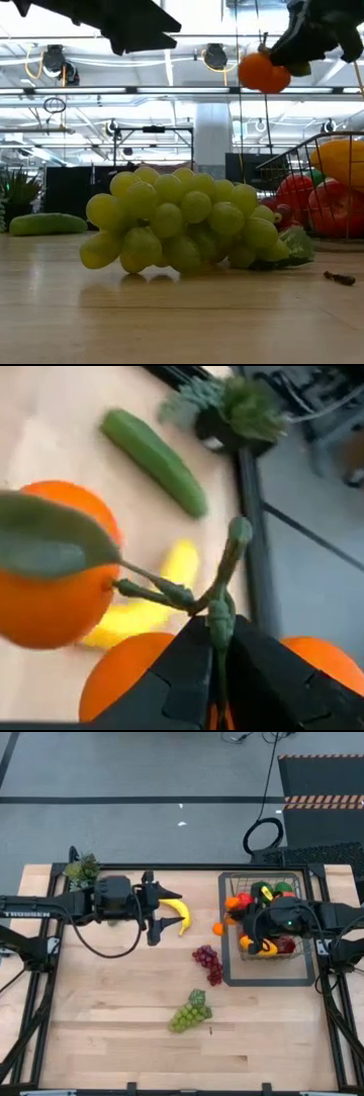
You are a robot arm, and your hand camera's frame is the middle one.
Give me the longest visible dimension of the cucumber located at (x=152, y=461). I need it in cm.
15.6 cm
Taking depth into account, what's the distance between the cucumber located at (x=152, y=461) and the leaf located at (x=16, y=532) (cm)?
40.7 cm
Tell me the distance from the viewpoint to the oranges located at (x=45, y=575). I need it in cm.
10.2 cm
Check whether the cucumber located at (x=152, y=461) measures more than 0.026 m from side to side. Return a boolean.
true
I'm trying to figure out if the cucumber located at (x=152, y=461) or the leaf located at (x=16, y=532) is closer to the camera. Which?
the leaf
